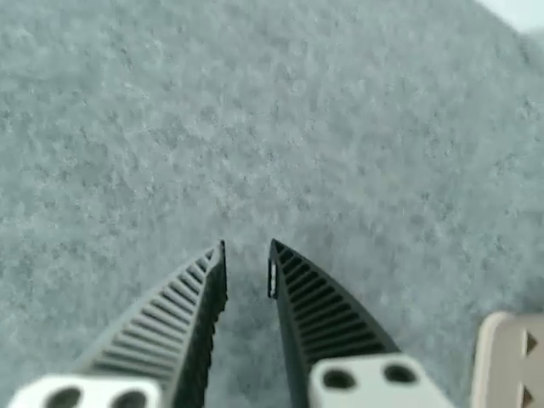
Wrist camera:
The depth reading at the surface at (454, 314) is 19.1cm.
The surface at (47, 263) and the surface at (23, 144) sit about 4.8cm from each other.
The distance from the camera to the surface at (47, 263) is 14.8cm.
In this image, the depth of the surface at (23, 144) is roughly 15.3cm.
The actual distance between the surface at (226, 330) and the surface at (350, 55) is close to 15.0cm.
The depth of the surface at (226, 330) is 16.1cm.
